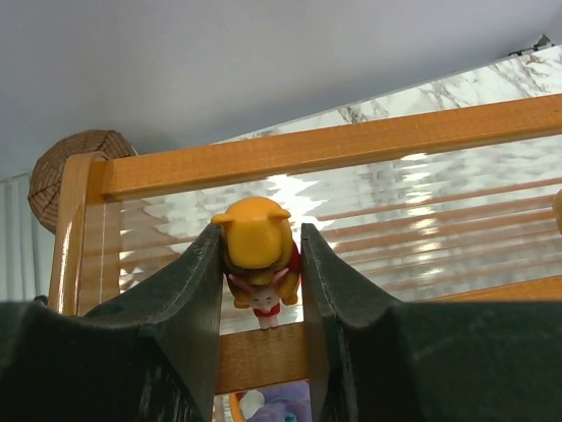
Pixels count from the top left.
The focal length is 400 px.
distance from fingertips to the orange toy at (258,233)?
2.7 centimetres
